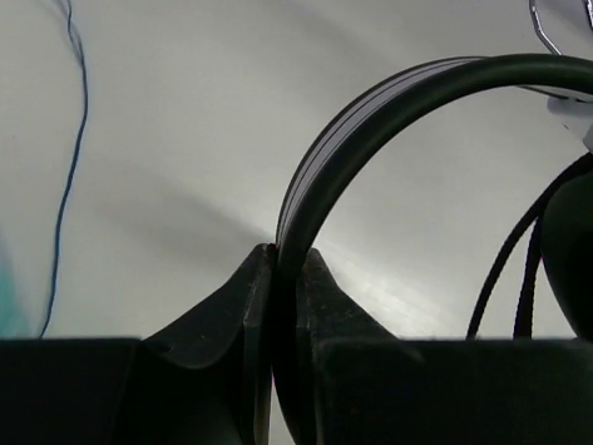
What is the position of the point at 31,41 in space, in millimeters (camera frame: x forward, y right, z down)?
(307, -167, -114)

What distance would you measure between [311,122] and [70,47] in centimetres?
16.8

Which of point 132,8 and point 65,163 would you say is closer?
point 65,163

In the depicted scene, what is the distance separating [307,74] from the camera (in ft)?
1.19

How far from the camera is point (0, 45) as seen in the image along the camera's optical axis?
301mm

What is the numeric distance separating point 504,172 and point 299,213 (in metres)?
0.34

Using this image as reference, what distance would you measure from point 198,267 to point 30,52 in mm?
172

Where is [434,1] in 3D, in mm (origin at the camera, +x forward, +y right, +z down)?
(411, 119, -190)

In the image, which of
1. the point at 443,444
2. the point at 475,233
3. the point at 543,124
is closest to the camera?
the point at 443,444

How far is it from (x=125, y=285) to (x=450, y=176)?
25.4 centimetres

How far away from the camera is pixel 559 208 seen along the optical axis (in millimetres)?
167

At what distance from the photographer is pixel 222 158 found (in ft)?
1.09

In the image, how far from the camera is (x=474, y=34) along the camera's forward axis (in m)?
0.42

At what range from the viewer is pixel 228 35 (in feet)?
1.15

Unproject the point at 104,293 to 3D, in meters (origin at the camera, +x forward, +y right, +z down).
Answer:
(0.298, -0.115, 0.043)

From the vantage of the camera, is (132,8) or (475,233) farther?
(475,233)

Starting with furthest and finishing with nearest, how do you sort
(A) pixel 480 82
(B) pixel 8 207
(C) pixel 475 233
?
(C) pixel 475 233 → (B) pixel 8 207 → (A) pixel 480 82

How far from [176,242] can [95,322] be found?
0.07 m

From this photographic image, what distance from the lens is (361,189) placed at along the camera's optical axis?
1.186 feet

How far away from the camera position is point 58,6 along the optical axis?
1.034 ft

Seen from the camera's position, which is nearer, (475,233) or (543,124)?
(475,233)

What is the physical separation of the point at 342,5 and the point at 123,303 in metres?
0.28

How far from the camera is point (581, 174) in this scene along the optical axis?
159mm
